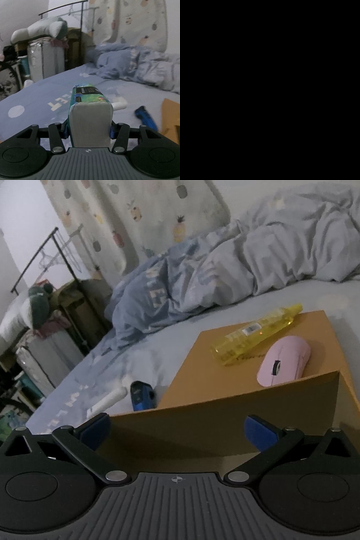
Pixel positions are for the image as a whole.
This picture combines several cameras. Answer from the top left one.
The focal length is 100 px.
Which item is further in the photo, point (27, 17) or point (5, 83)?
point (27, 17)

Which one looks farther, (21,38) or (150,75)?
(21,38)

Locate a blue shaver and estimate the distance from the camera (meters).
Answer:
(146, 119), 0.338 meters

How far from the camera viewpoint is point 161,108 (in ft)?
1.374

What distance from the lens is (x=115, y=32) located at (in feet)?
3.822

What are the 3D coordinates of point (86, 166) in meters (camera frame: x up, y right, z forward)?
(-0.041, -0.002, 0.045)

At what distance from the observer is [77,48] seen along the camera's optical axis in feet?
4.349

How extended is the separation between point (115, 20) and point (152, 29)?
474 mm

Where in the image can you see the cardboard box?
(171, 109)

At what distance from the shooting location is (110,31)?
45.86 inches

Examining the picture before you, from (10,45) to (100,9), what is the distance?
138.9cm

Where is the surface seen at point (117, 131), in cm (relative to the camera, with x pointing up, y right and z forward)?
(-4.1, 2.8, 9.5)

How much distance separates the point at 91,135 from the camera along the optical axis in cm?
10.1

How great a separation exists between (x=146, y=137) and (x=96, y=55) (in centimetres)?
109.6

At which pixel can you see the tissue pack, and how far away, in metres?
[91, 117], 0.099 metres

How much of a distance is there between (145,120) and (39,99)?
0.480 m

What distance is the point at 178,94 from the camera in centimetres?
59.9

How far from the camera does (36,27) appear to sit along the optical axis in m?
0.859

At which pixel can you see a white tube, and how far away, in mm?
(120, 105), 446 mm

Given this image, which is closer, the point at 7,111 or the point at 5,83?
the point at 7,111

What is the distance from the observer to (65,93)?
539mm

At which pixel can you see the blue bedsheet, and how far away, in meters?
(41,96), 0.491 meters
